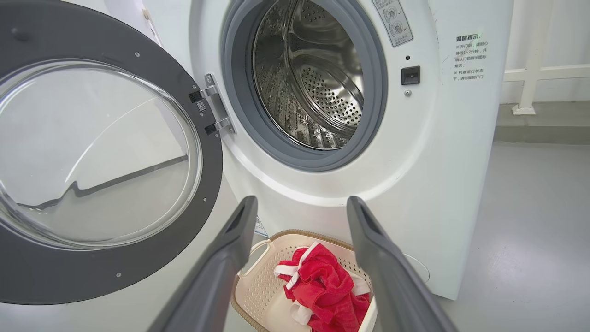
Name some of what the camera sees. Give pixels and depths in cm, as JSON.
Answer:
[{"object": "clothes", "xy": [322, 288], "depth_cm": 39.3}, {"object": "white railing", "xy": [534, 74], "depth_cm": 73.2}]

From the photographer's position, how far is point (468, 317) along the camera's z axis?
41.1 cm

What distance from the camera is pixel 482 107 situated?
9.53 inches

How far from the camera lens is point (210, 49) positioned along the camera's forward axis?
17.34 inches

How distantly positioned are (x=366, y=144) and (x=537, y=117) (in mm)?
869

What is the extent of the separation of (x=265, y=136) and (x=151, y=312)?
23.16 inches

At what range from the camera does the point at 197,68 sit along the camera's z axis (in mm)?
479

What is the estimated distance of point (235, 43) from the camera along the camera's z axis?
41.2 centimetres

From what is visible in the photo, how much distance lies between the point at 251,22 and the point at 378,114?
0.276 meters

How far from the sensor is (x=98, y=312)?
66.1 centimetres

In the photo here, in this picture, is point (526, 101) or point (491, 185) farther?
point (526, 101)

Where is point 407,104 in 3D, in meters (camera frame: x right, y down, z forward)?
(0.154, -0.081, 0.300)

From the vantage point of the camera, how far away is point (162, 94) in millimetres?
431

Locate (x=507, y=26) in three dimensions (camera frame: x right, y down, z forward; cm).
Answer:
(20.0, -12.8, 19.8)

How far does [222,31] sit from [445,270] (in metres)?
0.581

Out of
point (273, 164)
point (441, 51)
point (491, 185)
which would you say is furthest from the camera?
point (491, 185)

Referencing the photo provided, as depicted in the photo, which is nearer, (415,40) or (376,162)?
(415,40)

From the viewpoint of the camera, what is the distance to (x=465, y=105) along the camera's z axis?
0.820 feet
